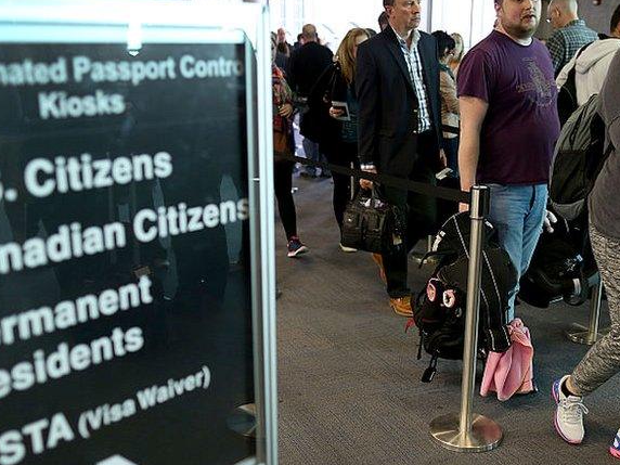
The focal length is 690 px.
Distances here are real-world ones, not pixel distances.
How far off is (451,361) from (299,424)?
982 millimetres

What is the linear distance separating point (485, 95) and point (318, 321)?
5.59ft

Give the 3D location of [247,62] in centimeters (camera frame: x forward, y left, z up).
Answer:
(110, 10, 27)

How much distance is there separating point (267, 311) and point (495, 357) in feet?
6.26

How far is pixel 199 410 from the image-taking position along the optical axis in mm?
1173

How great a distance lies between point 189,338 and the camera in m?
1.14

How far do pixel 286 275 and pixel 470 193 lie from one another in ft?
8.29

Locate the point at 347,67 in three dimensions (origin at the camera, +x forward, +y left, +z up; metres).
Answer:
(4.74, -0.26, 1.12)

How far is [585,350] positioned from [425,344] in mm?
1095

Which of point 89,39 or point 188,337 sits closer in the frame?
point 89,39

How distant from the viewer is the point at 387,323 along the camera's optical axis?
388 centimetres

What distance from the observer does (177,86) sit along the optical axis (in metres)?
1.02

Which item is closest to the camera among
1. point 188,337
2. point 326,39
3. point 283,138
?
point 188,337

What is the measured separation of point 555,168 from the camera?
2.75 meters

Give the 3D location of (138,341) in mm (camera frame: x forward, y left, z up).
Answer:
(1062, 265, -169)

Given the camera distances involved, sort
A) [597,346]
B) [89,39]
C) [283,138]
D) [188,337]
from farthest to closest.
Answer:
[283,138] > [597,346] > [188,337] > [89,39]

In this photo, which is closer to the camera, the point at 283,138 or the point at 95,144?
the point at 95,144

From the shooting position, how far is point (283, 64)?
8.29 meters

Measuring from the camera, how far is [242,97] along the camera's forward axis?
1112 millimetres

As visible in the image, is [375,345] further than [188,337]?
Yes

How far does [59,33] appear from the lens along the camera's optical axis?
34.5 inches

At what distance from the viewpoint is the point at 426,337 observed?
2874 millimetres

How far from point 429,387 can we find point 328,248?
2443mm
